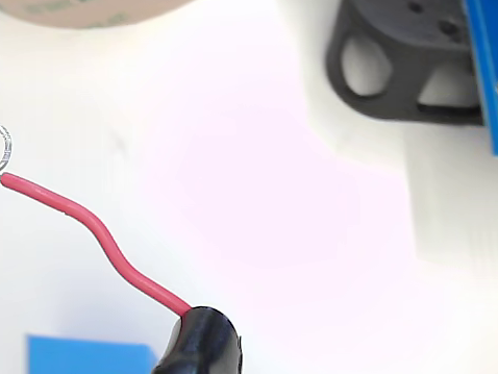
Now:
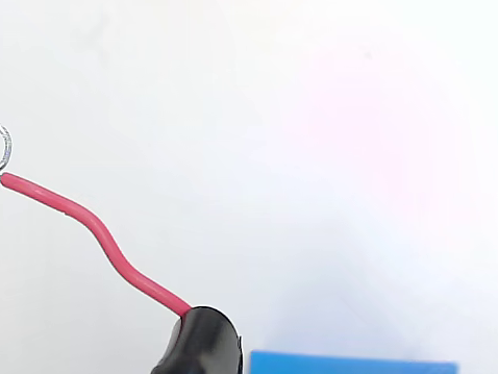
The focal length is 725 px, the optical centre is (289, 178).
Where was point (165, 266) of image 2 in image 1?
out of view
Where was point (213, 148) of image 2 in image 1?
[5, 219]
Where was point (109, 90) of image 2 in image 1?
out of view
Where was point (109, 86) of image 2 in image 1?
out of view
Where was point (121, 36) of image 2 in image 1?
out of view
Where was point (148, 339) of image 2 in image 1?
out of view
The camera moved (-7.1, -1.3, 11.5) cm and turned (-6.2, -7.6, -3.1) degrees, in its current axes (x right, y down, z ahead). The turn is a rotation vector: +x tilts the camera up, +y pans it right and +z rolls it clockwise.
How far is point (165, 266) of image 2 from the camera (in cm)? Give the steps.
Same point in image 1: out of view, so can't triangulate
Depth by eye: about 22.1 cm
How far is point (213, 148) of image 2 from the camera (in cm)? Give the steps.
Same point in image 1: (5, 219)
Lens distortion: too large to triangulate
Depth by eye: about 23.2 cm
